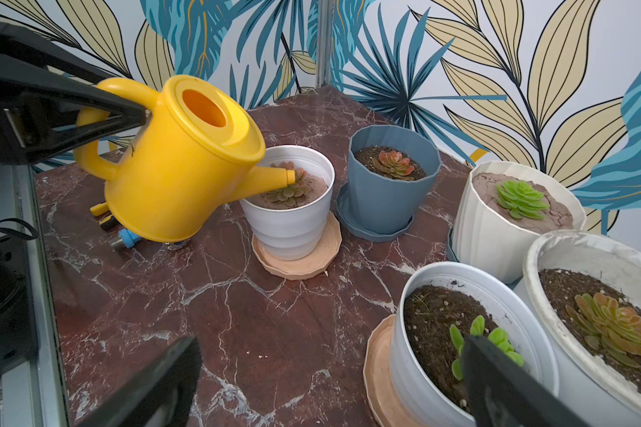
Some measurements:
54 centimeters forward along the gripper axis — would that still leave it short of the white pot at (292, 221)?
no
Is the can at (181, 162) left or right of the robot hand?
Left, I think.
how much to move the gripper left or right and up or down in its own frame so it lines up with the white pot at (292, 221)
Aligning the claw with the white pot at (292, 221) in the gripper frame takes 5 centimeters to the left and 9 centimeters down.
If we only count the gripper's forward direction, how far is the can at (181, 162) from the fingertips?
About 14 centimeters.
